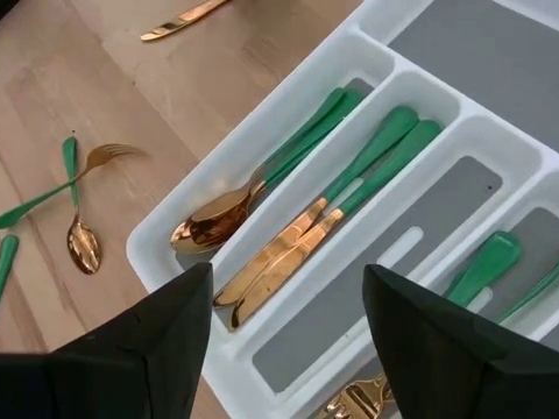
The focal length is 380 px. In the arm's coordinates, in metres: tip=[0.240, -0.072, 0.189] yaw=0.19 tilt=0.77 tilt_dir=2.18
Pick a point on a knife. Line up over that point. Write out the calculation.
Knife: pixel (284, 265)
Going straight down, the gripper lands at: (365, 314)
Offset right in the image ≈ -0.060 m
Offset up in the image ≈ 0.040 m
Image right, in the arm's axes = (cos(yaw), sin(yaw)) = (cos(0.19), sin(0.19)) = (0.982, 0.189)
Image up, in the arm's axes = (-sin(yaw), cos(yaw)) = (-0.189, 0.982)
Move = offset right · image right + offset up · image up = -0.060 · (0.982, 0.189) + 0.040 · (-0.189, 0.982) = (-0.066, 0.028) m
New position = tip + move = (0.240, -0.072) + (-0.066, 0.028) = (0.174, -0.044) m
Length of the move = √((-0.066)² + 0.028²) = 0.072 m
Lined up before moving (within 0.02 m)? 0.072 ≥ 0.02, so no
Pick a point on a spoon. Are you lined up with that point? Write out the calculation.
Spoon: pixel (83, 244)
Going straight down, the gripper lands at: (365, 314)
Offset right in the image ≈ -0.273 m
Offset up in the image ≈ 0.075 m
Image right, in the arm's axes = (cos(yaw), sin(yaw)) = (cos(0.19), sin(0.19)) = (0.982, 0.189)
Image up, in the arm's axes = (-sin(yaw), cos(yaw)) = (-0.189, 0.982)
Move = offset right · image right + offset up · image up = -0.273 · (0.982, 0.189) + 0.075 · (-0.189, 0.982) = (-0.282, 0.022) m
New position = tip + move = (0.240, -0.072) + (-0.282, 0.022) = (-0.042, -0.050) m
Length of the move = √((-0.282)² + 0.022²) = 0.283 m
Lined up (within 0.02 m)? 0.283 ≥ 0.02, so no
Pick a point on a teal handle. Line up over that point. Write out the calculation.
Teal handle: pixel (427, 129)
Going straight down, the gripper lands at: (365, 314)
Offset right in the image ≈ 0.060 m
Offset up in the image ≈ 0.136 m
Image right, in the arm's axes = (cos(yaw), sin(yaw)) = (cos(0.19), sin(0.19)) = (0.982, 0.189)
Image up, in the arm's axes = (-sin(yaw), cos(yaw)) = (-0.189, 0.982)
Move = offset right · image right + offset up · image up = 0.060 · (0.982, 0.189) + 0.136 · (-0.189, 0.982) = (0.033, 0.145) m
New position = tip + move = (0.240, -0.072) + (0.033, 0.145) = (0.273, 0.073) m
Length of the move = √(0.033² + 0.145²) = 0.149 m
Lined up before moving (within 0.02 m)? 0.149 ≥ 0.02, so no
